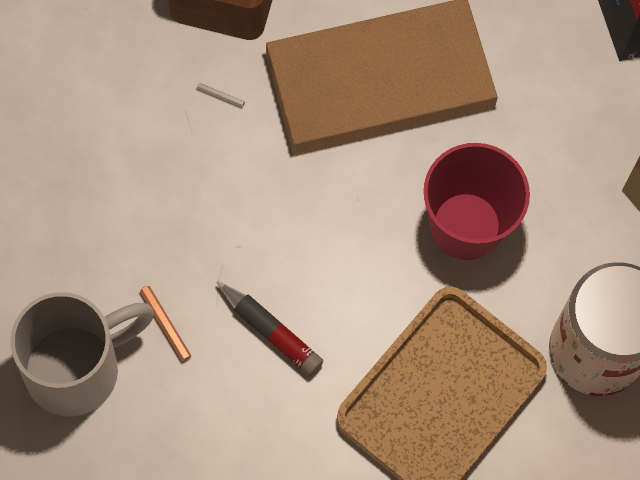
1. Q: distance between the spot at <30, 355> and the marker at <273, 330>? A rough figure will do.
Looks like 0.2 m.
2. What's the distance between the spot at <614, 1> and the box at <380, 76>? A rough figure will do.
My estimate is 0.2 m.
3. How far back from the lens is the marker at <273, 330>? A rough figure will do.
The camera is 1.5 m from the marker at <273, 330>.
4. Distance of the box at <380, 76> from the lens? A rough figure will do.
1.6 m, roughly.
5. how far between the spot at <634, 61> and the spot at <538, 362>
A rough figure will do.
Somewhere around 0.3 m.
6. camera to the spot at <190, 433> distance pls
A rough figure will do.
I'd say 1.5 m.
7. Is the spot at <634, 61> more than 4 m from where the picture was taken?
No
